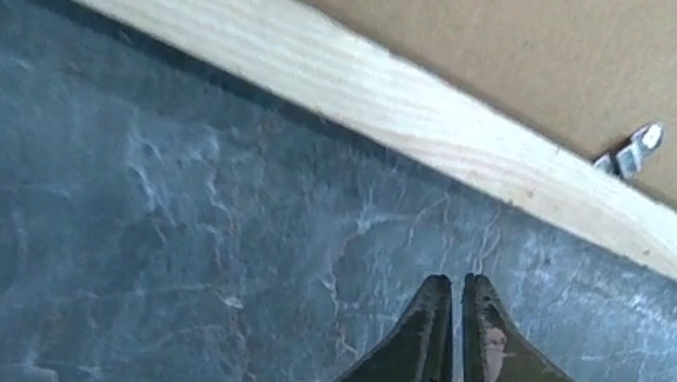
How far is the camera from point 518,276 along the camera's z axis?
0.176 m

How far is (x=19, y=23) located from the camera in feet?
0.421

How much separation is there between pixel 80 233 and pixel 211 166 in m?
0.027

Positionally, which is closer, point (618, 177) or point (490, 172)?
point (490, 172)

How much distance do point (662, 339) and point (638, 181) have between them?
66 mm

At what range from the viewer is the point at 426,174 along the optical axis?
15.8 cm

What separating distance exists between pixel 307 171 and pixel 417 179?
0.082 ft

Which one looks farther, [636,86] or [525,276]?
[525,276]

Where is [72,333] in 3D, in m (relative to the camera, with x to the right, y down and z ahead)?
(-0.051, 0.028, 0.150)

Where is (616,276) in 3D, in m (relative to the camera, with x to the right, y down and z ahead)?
(0.076, 0.024, 0.185)

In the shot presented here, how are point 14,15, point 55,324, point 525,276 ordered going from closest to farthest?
point 14,15 → point 55,324 → point 525,276

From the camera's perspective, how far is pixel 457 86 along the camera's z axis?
0.461 feet

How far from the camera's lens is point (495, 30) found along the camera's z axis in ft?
0.453

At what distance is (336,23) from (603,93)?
0.065 meters

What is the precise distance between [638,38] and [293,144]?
0.253 ft

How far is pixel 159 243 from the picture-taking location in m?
0.148

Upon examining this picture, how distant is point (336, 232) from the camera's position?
0.158 m

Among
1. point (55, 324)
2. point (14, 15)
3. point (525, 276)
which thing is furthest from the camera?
point (525, 276)

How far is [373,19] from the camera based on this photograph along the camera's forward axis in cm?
13.1

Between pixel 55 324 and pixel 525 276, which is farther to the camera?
pixel 525 276

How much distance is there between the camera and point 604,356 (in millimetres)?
196

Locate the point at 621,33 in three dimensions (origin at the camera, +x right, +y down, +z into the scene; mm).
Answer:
(61, -34, 146)

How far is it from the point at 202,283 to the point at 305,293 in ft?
0.072
